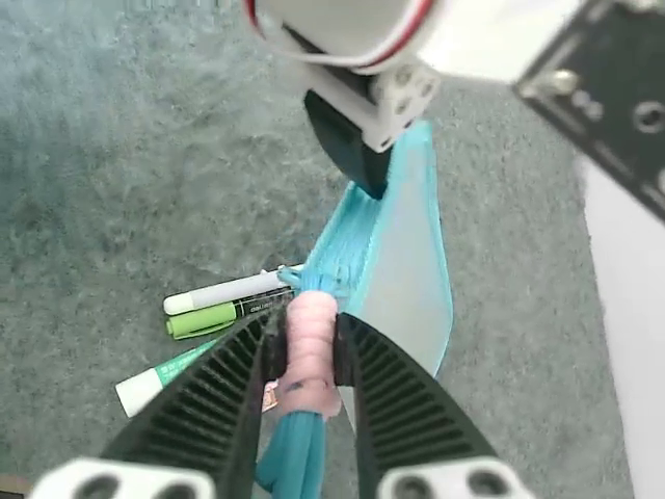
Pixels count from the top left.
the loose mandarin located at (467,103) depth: can't see any loose mandarin
green marker in view: yes
lens-to-white marker distance: 29.0 centimetres
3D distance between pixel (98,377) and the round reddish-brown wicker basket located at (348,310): not found
